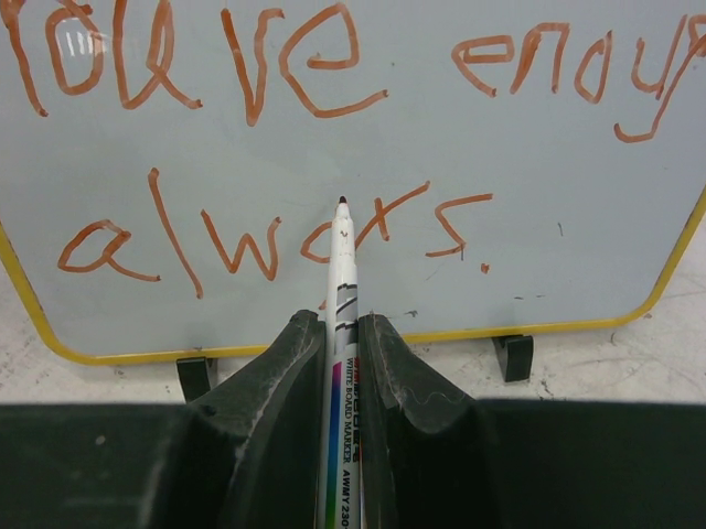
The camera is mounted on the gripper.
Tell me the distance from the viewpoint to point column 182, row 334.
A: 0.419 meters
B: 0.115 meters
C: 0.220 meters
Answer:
C
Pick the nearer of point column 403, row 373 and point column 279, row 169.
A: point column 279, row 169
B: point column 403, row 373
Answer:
B
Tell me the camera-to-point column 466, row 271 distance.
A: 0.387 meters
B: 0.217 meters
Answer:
B
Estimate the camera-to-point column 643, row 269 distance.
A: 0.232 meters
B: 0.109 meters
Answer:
A
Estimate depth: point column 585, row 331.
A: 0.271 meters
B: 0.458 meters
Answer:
A
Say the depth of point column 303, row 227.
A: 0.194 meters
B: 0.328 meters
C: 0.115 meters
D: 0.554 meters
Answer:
A
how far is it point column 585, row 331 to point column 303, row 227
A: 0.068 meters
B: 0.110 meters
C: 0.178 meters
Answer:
C
